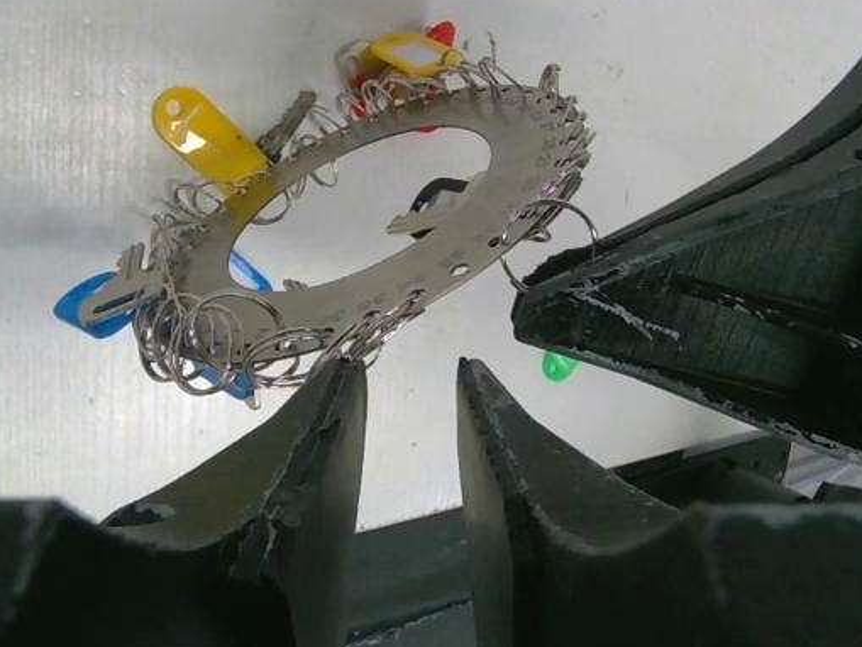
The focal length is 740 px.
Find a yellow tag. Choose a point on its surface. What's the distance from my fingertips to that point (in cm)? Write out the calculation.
Where the fingertips would meet: at (409, 374), depth: about 14.9 cm
Yellow tag: at (193, 126), depth: about 27.3 cm
Forward = object depth - fingertip depth = 27.3 - 14.9 = 12.4 cm
Right of the fingertips: about -8.1 cm
Down from the fingertips: about -7.7 cm
Distance = sqrt(forward^2 + right^2 + down^2) = sqrt(12.4^2 + (-8.1)^2 + (-7.7)^2) = 16.7 cm
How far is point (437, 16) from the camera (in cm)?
32.5
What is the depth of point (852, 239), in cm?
15.6
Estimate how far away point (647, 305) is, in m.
0.166
